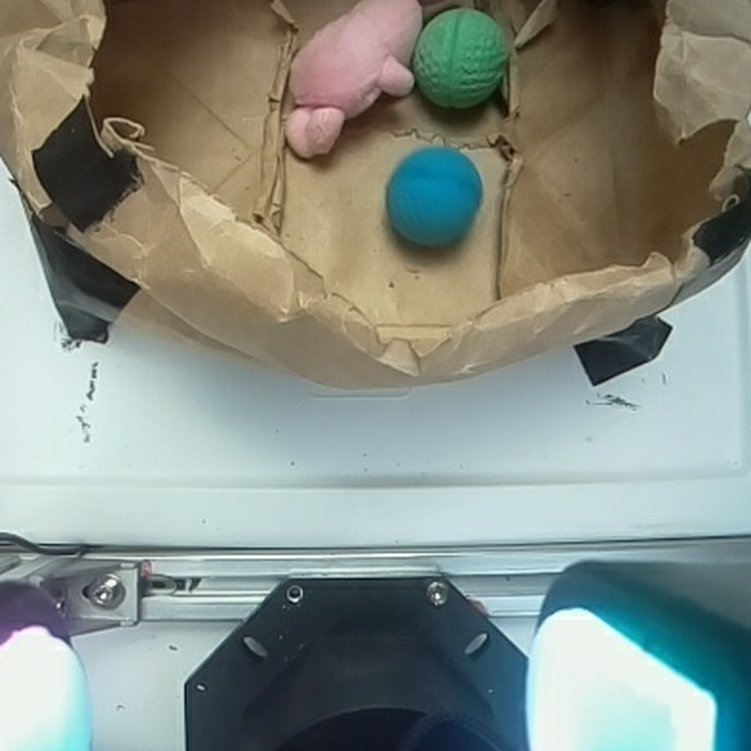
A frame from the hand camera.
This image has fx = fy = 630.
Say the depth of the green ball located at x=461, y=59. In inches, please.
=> 10.0
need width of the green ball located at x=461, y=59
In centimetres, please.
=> 4.1
